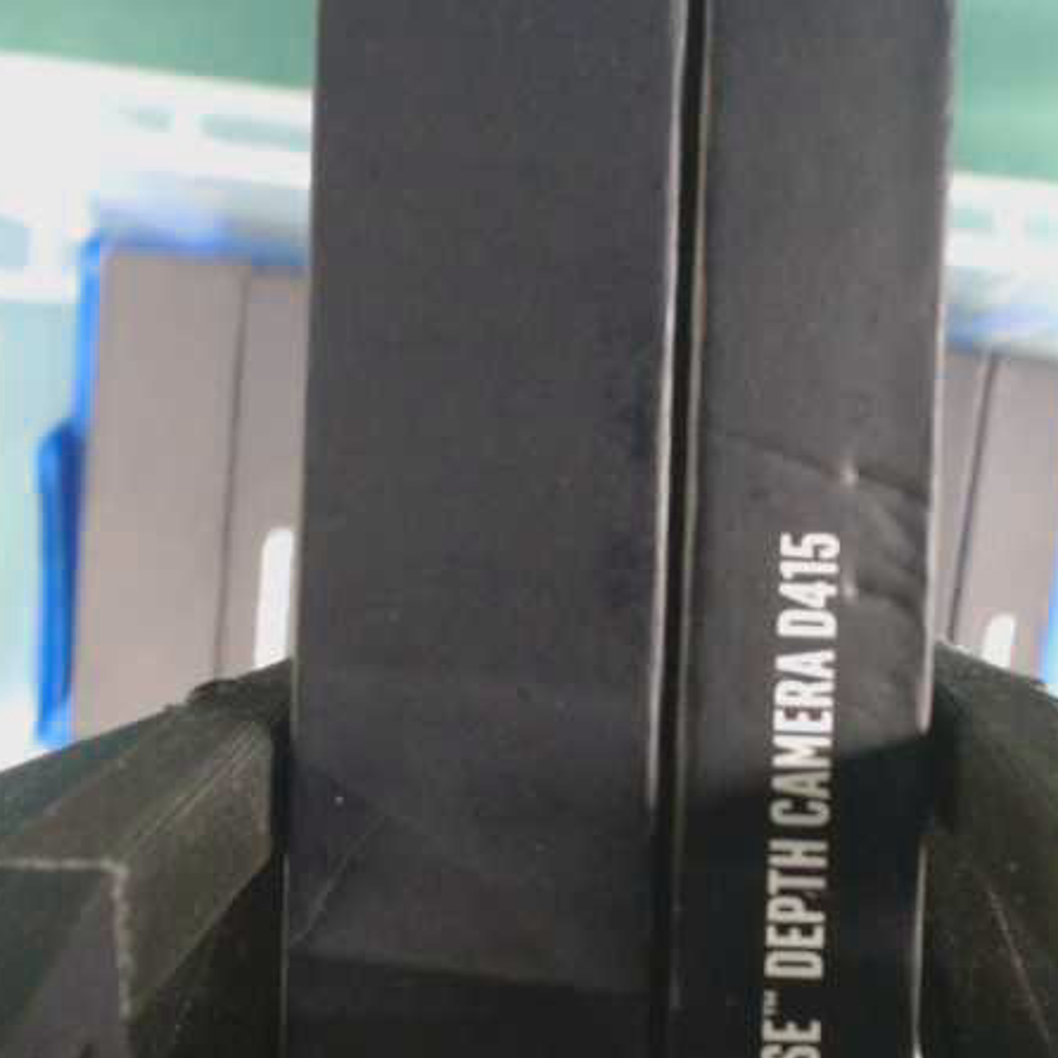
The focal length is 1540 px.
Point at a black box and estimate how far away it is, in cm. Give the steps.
Location: (480, 570)
Opposite edges: (302, 553), (665, 565)
Size in pixels = sqrt((665 - 302)**2 + (565 - 553)**2) = 363 px
Real size ~ 2.5 cm
Distance from the camera = focal length * real size / size in pixels = 1540 * 2.5 / 363 = 10.6 cm
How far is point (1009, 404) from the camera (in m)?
0.33
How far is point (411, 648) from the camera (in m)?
0.10
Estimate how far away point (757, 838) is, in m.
0.10
